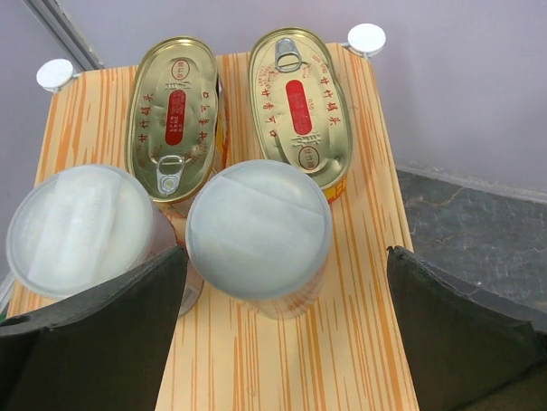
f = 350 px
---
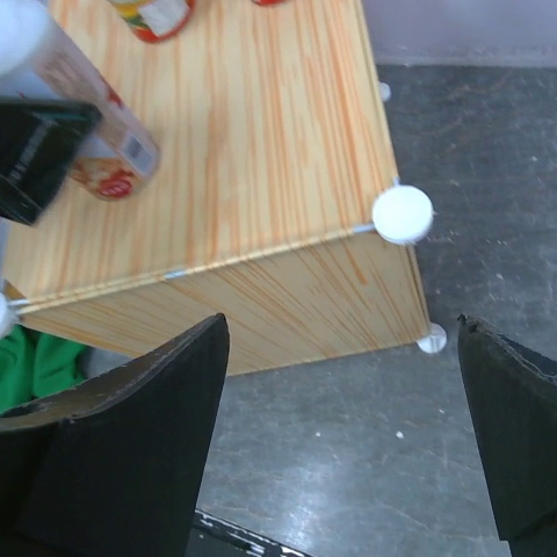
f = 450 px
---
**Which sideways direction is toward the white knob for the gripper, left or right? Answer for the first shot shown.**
right

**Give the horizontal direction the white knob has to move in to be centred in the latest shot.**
left

